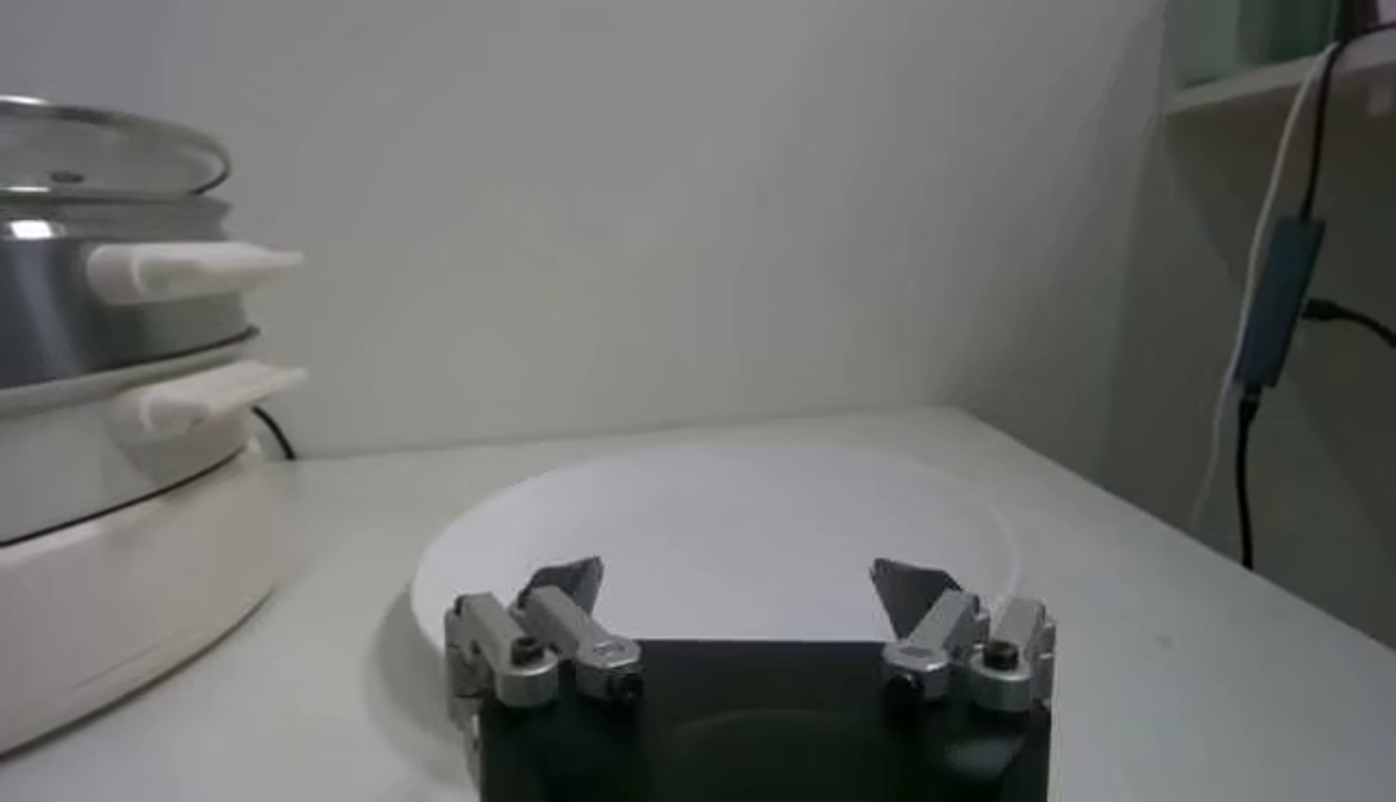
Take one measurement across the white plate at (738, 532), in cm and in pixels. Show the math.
Real size ≈ 31.4 cm
Opposite edges: (427, 551), (1011, 537)
Size in pixels = √((1011 - 427)² + (551 - 537)²) = 584 px
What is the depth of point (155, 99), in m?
0.605
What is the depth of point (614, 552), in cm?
43.4
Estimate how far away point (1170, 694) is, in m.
0.286
